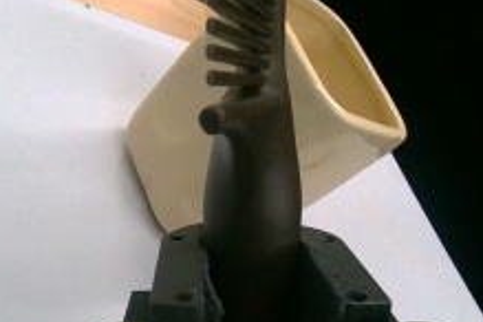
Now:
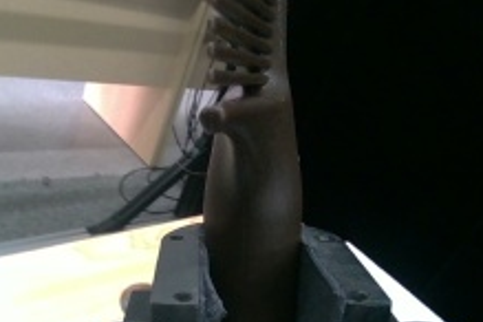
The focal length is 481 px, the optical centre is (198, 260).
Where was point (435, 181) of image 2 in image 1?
[433, 132]
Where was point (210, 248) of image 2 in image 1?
on the gripper
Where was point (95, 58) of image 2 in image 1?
out of view
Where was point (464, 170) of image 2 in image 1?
[462, 131]
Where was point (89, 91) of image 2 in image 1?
out of view
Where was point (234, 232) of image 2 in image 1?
on the gripper
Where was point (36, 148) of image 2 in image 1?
out of view
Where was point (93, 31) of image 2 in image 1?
out of view
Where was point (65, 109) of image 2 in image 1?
out of view
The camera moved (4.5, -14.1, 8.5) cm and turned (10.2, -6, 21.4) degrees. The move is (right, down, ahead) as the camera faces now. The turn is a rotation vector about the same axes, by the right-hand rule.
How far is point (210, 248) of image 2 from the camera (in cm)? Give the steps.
In image 1: it moves with the camera, so can't triangulate
Depth ≈ 9.9 cm
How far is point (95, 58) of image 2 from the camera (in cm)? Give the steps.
In image 1: out of view, so can't triangulate
Depth ≈ 154.0 cm
